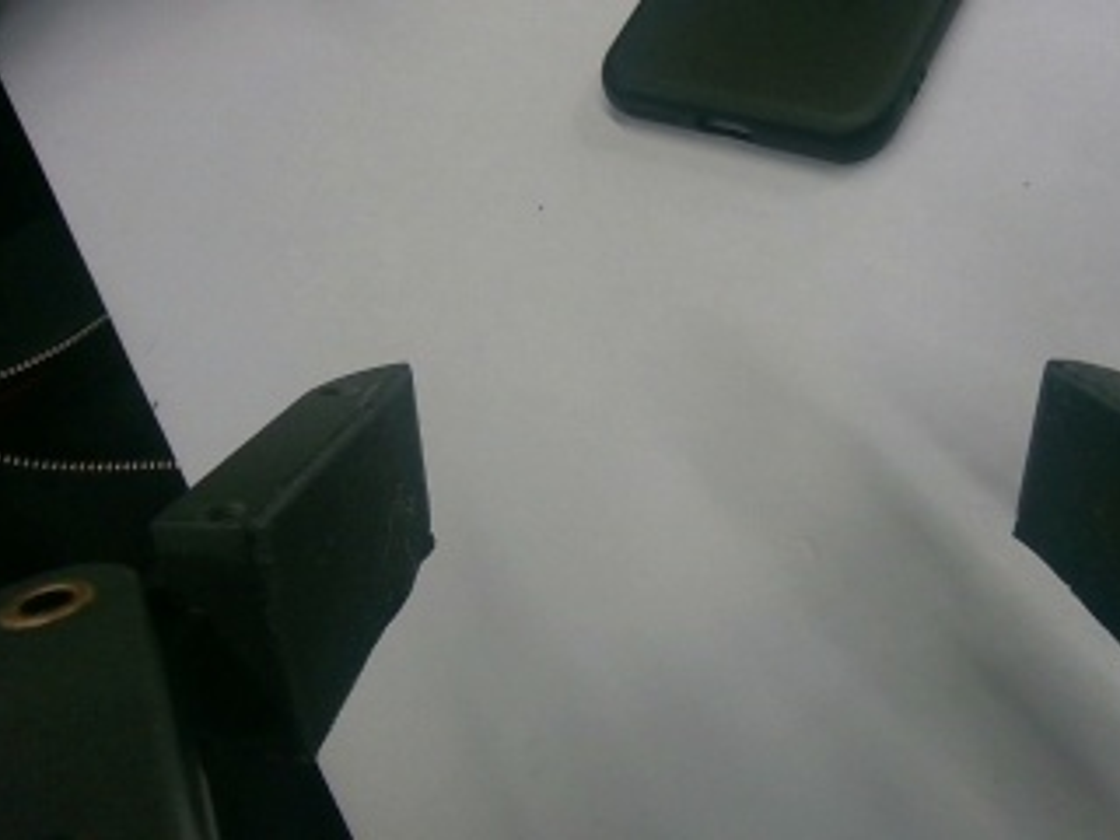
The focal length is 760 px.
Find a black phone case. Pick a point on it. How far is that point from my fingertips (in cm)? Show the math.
Where the fingertips would meet: pixel (730, 464), depth ≈ 11.2 cm
Black phone case: pixel (789, 61), depth ≈ 17.5 cm
Ahead = object depth - fingertip depth = 17.5 - 11.2 = 6.3 cm
Right of the fingertips ≈ 1.8 cm
Down from the fingertips ≈ -8.9 cm
Straight-line distance = sqrt(ahead^2 + right^2 + down^2) = sqrt(6.3^2 + 1.8^2 + (-8.9)^2) = 11.1 cm
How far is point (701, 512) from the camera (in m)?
0.150
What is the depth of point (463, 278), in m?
0.191
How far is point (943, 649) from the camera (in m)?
0.128
